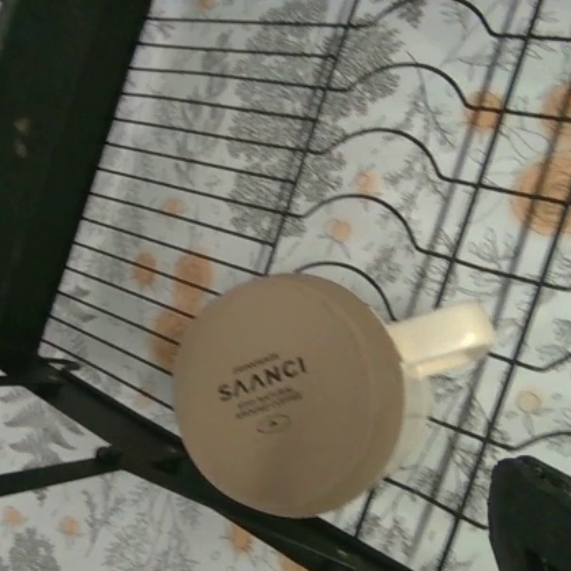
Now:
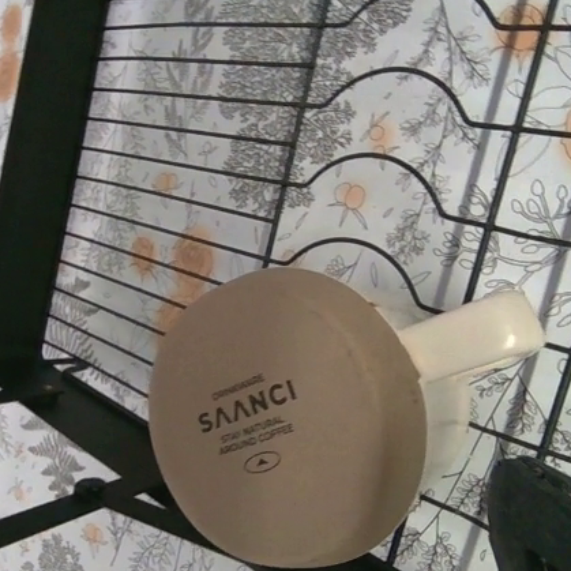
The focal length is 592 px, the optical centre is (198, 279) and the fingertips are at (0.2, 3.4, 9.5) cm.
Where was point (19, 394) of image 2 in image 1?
[24, 380]
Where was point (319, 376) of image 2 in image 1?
[326, 354]
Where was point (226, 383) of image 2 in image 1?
[245, 360]
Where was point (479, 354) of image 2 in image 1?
[445, 346]
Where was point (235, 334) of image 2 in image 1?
[257, 319]
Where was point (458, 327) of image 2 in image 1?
[431, 324]
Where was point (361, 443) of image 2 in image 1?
[357, 407]
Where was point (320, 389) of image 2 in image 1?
[326, 364]
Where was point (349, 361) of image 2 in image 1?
[351, 342]
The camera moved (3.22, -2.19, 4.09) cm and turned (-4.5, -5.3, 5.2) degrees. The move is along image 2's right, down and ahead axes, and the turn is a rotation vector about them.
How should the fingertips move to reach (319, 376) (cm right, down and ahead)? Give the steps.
Match in image 1: (326, 354)
Lens distortion: small
Without the rotation = (326, 354) rotated by (4.5, 5.3, -5.2) degrees = (388, 294)
Shift in y = 294 − 376 = -82 px
Pixels from centre = 294 − 279 = 15 px
Depth = (focal length × move down − pixels from centre × move ahead) / shift = (592 × (-2.19) − 15 × 4.09) / (-82) = (-1296.48 − 61.35) / (-82) = -1357.83 / (-82) = 16.6 cm
Right of the camera = (x − centre x) × depth / focal length = (319 − 198) × 16.6 / 592 = 3.4 cm
Down from the camera = (y − centre y) × depth / focal length = (376 − 279) × 16.6 / 592 = 2.7 cm
Offset = (right, down, depth) − fingertips = (3.4, 2.7, 16.6) − (0.2, 3.4, 9.5) = (3.2, -0.7, 7.1) cm
Would the fingertips close on that exact spot? no
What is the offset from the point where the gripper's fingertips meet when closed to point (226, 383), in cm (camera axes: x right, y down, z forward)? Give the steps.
Match in image 1: (245, 360)
Lens distortion: small
Without the rotation = (245, 360) rotated by (4.5, 5.3, -5.2) degrees = (305, 307)
Shift in x = 305 − 226 = 79 px
Pixels from centre = 305 − 198 = 107 px
Depth = (focal length × move right − pixels from centre × move ahead) / shift = (592 × 3.22 − 107 × 4.09) / 79 = (1906.24 − 437.63) / 79 = 1468.61 / 79 = 18.6 cm
Right of the camera = (x − centre x) × depth / focal length = (226 − 198) × 18.6 / 592 = 0.9 cm
Down from the camera = (y − centre y) × depth / focal length = (383 − 279) × 18.6 / 592 = 3.3 cm
Offset = (right, down, depth) − fingertips = (0.9, 3.3, 18.6) − (0.2, 3.4, 9.5) = (0.7, -0.1, 9.1) cm
Would the fingertips close on that exact spot? no
